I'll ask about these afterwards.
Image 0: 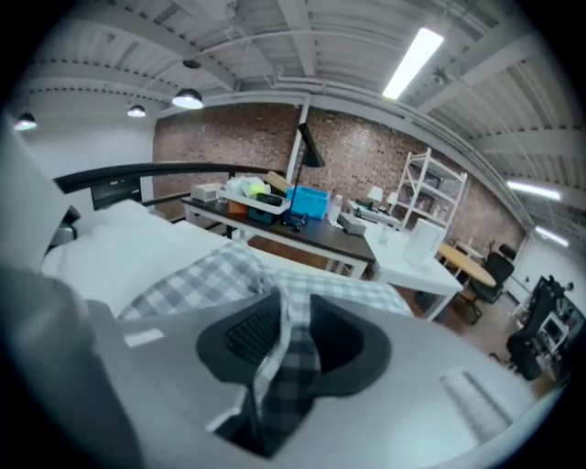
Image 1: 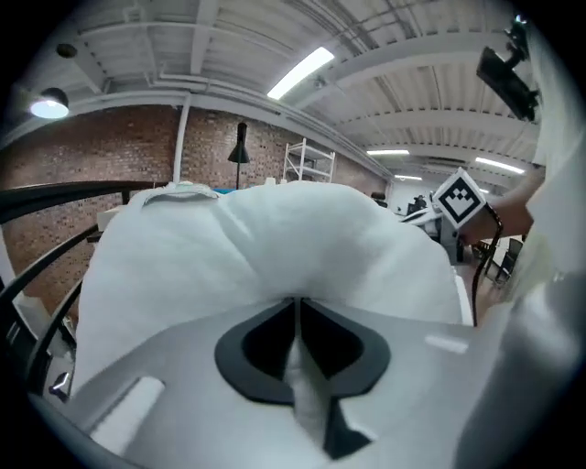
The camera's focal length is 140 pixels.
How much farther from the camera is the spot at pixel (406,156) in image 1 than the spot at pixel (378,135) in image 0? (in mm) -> 1625 mm
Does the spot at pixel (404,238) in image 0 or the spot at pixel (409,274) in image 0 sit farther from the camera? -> The spot at pixel (404,238) in image 0
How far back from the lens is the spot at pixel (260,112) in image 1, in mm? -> ~2309 mm
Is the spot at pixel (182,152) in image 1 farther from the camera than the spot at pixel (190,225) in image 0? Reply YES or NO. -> YES
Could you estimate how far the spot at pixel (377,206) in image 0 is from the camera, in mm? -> ~2508 mm
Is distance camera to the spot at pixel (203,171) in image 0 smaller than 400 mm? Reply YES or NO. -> NO
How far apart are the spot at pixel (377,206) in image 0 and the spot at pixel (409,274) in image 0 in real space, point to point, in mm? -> ~2390 mm
